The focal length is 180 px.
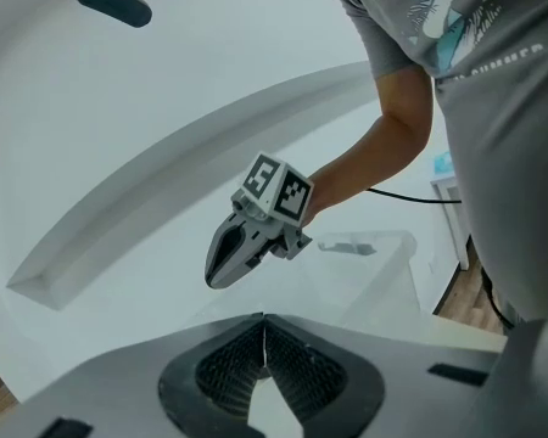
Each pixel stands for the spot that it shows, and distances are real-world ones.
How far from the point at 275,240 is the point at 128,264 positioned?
508mm

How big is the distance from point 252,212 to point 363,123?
2.697 feet

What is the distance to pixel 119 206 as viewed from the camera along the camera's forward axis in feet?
1.533

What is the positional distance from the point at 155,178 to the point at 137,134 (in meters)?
0.178

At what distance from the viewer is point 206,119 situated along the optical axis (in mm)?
425

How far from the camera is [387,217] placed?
0.734 meters

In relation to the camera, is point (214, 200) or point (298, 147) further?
point (298, 147)

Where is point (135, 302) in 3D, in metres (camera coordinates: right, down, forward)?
(-0.434, 0.265, 0.464)

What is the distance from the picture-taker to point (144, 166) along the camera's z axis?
1.376 ft

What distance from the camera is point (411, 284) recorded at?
0.245 meters

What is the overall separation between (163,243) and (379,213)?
0.814 m

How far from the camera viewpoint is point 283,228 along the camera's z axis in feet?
0.765

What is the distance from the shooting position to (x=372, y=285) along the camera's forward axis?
0.677 feet

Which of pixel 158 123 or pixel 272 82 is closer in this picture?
pixel 158 123

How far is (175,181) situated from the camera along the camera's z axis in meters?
0.526

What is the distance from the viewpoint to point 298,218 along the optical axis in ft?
0.800

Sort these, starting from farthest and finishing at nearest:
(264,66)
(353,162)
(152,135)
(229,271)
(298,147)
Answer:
(298,147), (264,66), (152,135), (353,162), (229,271)

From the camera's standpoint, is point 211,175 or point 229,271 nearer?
point 229,271

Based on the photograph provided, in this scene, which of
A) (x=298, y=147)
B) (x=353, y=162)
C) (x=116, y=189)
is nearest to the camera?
(x=353, y=162)

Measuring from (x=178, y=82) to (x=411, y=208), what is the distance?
1.046 metres

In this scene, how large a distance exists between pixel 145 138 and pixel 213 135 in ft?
0.768

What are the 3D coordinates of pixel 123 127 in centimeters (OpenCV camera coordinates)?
(-36.0, -22.4, 33.8)

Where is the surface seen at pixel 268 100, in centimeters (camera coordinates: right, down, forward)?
(-1.5, -39.4, 54.8)
